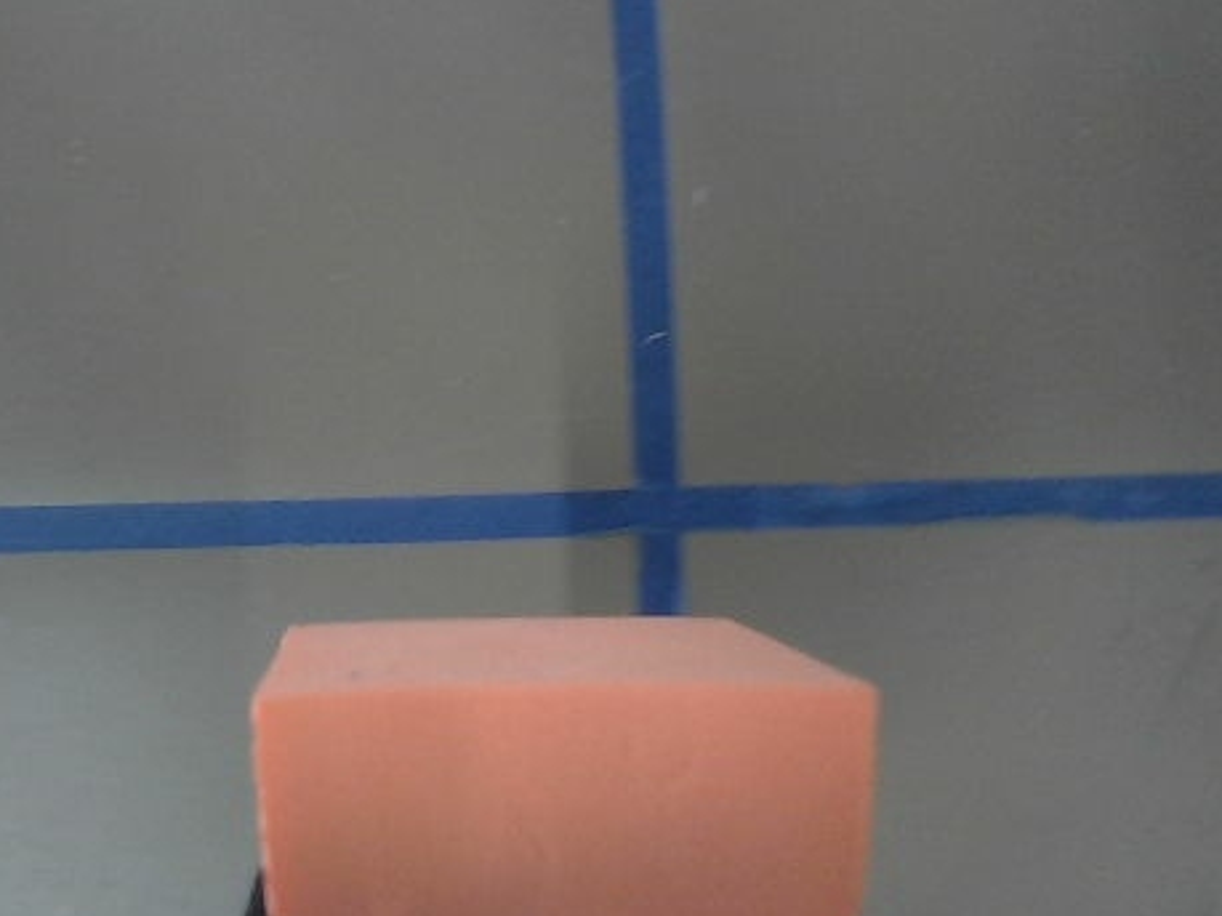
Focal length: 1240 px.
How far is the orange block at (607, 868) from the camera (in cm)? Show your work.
Actual span ≈ 5.9 cm
Endpoints: (267, 868), (863, 868)
Apparent span = 863 - 267 = 596 px
Distance = focal length × actual span / apparent span = 1240 × 5.9 / 596 = 12.3 cm
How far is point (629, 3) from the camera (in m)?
0.265
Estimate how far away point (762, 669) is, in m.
0.133
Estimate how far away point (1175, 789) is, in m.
0.265
